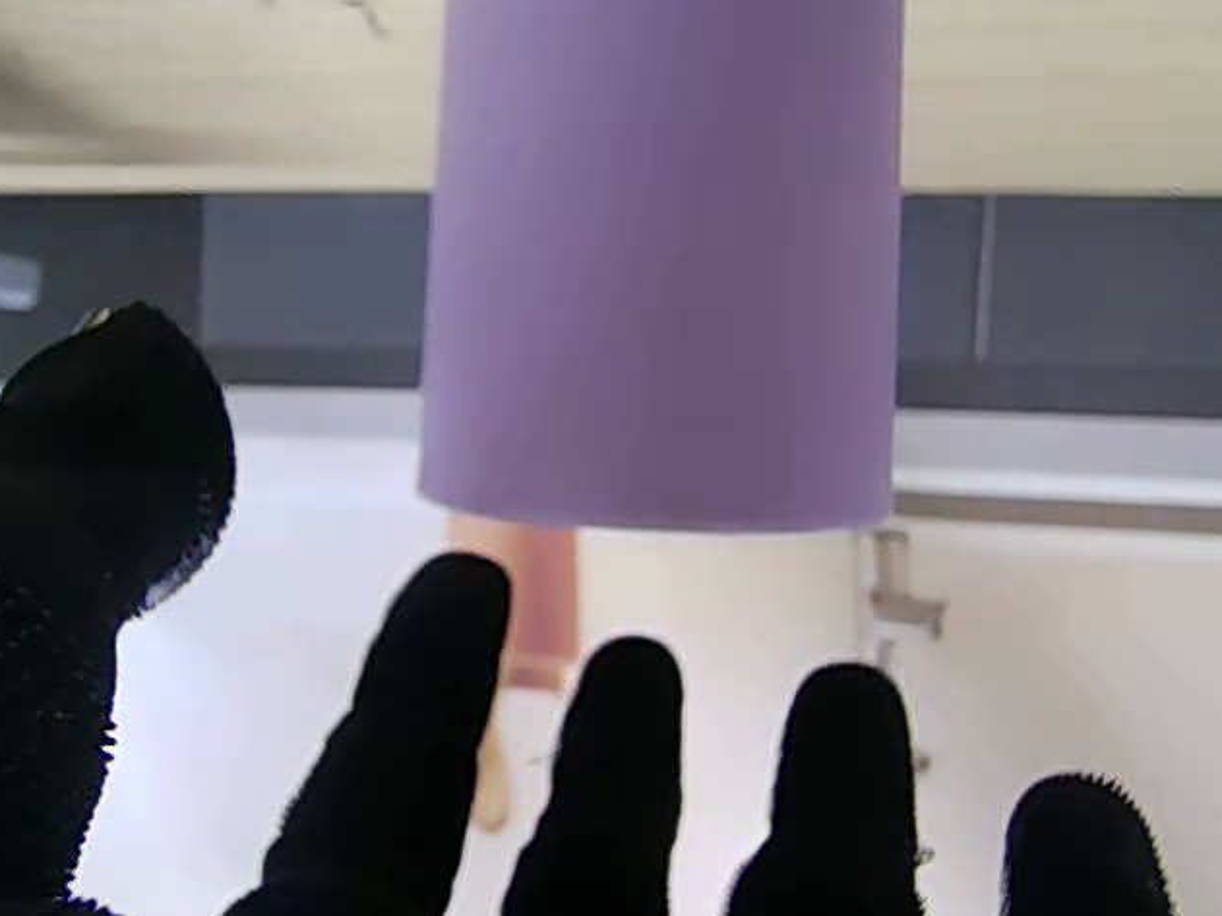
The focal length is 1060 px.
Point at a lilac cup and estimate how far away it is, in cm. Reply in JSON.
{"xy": [665, 140], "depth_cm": 12.4}
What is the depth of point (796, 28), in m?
0.126
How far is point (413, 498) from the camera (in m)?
0.533
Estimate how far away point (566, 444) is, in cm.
12.6
